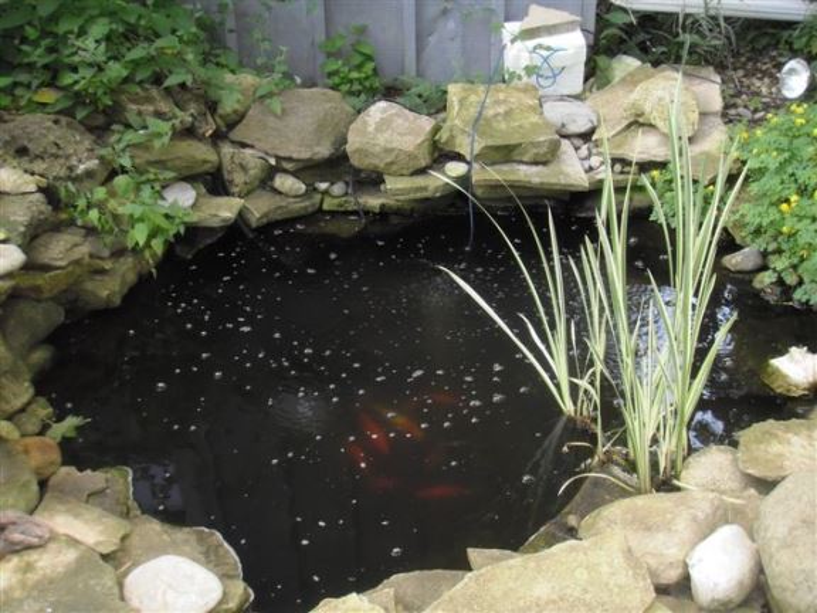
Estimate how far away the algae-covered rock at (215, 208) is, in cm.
359.4
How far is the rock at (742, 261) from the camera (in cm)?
325.9
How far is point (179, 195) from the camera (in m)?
3.476
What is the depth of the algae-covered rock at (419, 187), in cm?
391.7
